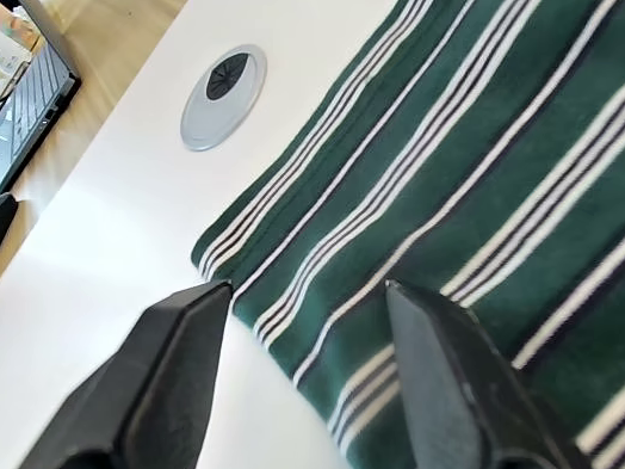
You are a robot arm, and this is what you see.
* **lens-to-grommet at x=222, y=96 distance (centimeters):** 20.1
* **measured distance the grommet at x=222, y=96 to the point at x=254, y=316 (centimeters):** 13.1
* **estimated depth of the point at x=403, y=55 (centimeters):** 14.0
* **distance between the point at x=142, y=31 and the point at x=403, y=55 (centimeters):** 30.7
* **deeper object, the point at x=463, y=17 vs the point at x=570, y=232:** point at x=463, y=17
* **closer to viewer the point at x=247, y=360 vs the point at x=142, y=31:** point at x=247, y=360
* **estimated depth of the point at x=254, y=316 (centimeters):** 13.0
